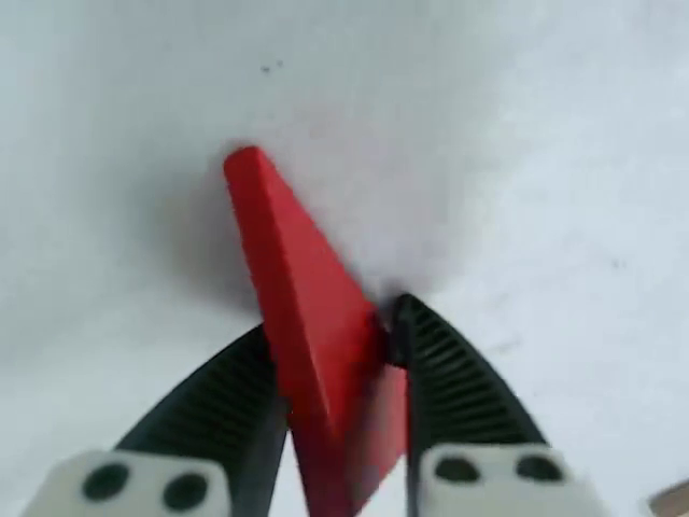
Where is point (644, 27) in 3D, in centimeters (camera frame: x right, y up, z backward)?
(5.5, 4.5, -9.3)

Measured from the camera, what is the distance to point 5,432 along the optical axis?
14.7cm

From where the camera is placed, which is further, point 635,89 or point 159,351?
point 159,351

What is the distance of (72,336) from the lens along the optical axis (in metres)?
0.127

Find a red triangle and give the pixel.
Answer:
[303,292]

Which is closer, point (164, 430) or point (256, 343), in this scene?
point (164, 430)

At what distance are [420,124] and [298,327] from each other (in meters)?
0.049

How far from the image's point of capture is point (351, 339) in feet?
0.385

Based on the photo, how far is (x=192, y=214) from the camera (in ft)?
0.363

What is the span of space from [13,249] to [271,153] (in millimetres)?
66

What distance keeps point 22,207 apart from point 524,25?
0.112 m

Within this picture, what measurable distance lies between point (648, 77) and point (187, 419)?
0.112 metres

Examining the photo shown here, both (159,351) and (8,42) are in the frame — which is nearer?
(8,42)

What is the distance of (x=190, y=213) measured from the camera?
110mm

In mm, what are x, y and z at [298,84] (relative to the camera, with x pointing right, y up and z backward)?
(-12, 35, -96)

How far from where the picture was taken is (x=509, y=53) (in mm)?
95

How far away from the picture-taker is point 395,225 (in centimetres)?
11.5

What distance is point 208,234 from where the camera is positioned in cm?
11.3
